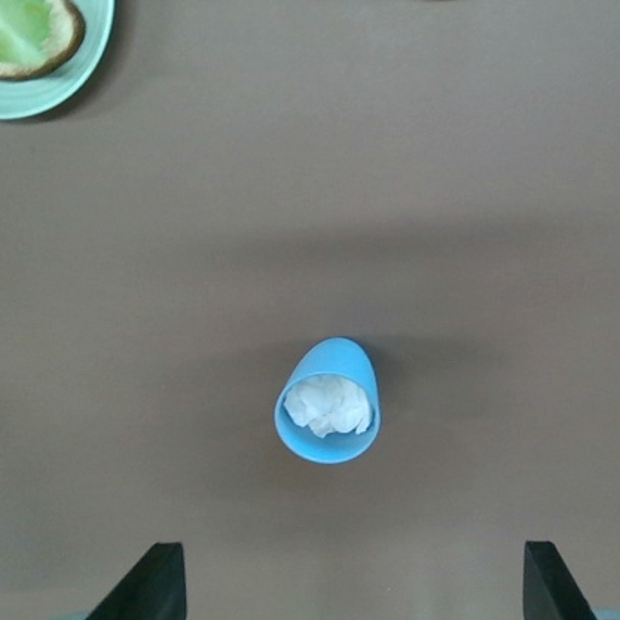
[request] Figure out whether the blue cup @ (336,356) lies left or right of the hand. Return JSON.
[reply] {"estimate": "left"}
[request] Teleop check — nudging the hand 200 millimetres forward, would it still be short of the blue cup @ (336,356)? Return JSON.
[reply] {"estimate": true}
